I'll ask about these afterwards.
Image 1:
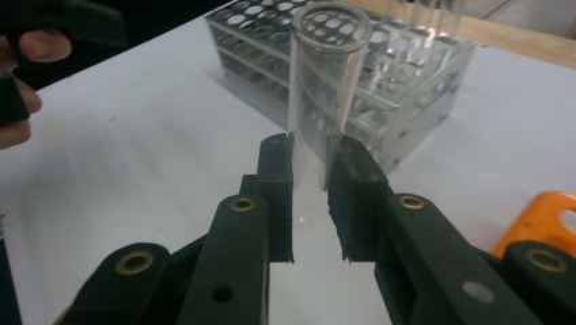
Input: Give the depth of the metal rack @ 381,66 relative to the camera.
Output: The depth is 21.7 cm.
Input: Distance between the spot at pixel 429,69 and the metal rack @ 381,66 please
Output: My estimate is 3.2 cm.
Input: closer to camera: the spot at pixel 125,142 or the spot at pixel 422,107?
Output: Looks like the spot at pixel 422,107.
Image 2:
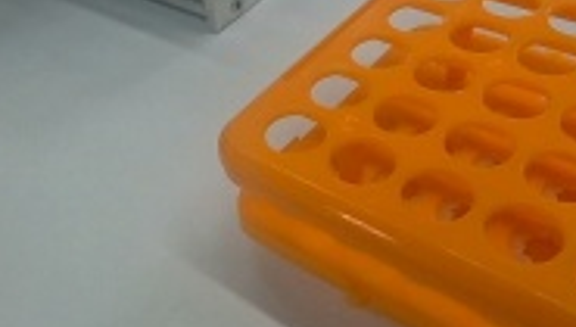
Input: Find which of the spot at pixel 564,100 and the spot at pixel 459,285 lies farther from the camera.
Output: The spot at pixel 564,100, it's more distant.
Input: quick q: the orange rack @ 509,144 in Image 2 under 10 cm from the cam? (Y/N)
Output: N
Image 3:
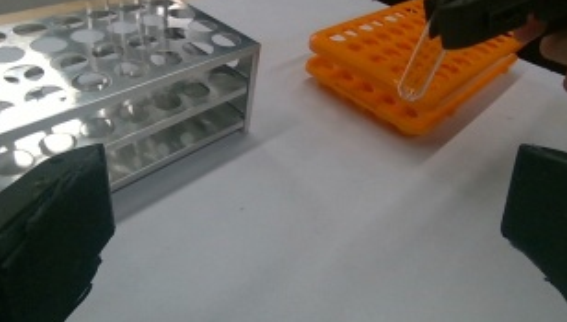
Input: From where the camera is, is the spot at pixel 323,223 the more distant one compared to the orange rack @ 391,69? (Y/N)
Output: N
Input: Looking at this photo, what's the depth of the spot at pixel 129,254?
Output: 21.4 cm, roughly.
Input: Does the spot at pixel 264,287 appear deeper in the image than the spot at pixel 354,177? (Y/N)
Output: N
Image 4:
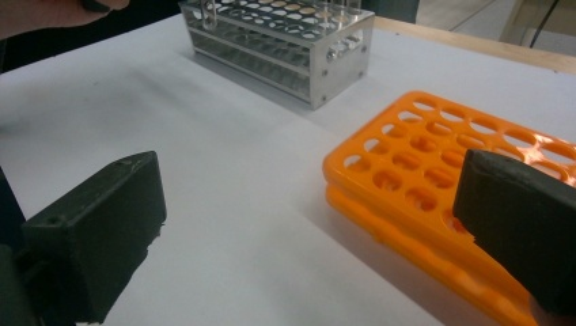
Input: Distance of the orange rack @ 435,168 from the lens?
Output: Looks like 18.5 cm.
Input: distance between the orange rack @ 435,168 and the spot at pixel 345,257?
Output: ~8.2 cm
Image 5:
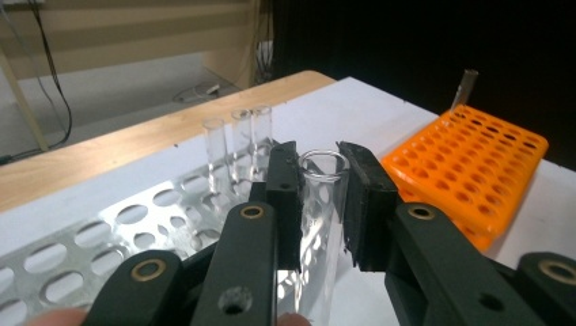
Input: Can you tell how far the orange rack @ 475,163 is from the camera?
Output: That's 32.4 cm.
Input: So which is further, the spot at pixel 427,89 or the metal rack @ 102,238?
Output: Farther: the spot at pixel 427,89
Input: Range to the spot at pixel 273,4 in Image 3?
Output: About 51.3 cm from the camera.
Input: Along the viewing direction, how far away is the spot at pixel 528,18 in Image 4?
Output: Estimated at 121.5 cm.
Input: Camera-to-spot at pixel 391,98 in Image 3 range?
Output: It's about 34.0 cm away.
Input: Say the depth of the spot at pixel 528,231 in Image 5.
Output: It's 32.2 cm away.
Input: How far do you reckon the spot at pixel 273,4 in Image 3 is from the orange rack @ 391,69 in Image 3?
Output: Estimated: 25.1 cm.
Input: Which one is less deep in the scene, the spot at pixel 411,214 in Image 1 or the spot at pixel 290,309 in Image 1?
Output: Pretty sure it's the spot at pixel 411,214 in Image 1.
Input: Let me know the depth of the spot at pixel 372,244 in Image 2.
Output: It's roughly 17.4 cm from the lens.
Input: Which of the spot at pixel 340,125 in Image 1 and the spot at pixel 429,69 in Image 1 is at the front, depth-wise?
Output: The spot at pixel 340,125 in Image 1 is closer.
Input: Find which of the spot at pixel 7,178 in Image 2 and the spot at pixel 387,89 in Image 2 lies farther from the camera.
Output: The spot at pixel 7,178 in Image 2 is further away.
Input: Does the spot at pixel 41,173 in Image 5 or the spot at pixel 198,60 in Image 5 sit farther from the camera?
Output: The spot at pixel 198,60 in Image 5, by depth.
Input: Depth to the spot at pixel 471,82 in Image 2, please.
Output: 20.5 cm.
